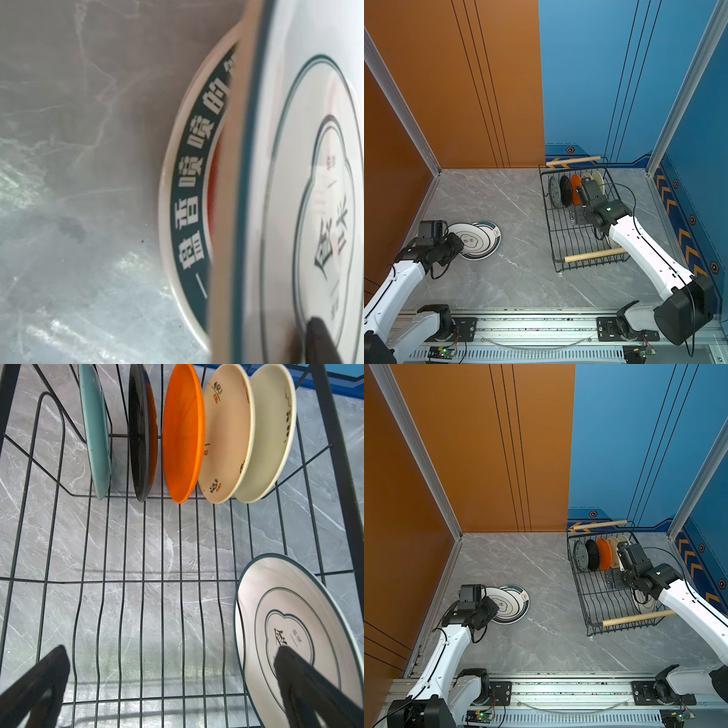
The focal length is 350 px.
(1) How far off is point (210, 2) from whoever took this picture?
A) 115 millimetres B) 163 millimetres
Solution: B)
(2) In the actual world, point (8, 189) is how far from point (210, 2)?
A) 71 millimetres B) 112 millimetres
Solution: B)
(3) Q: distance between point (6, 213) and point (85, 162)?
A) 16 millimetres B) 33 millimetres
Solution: B)
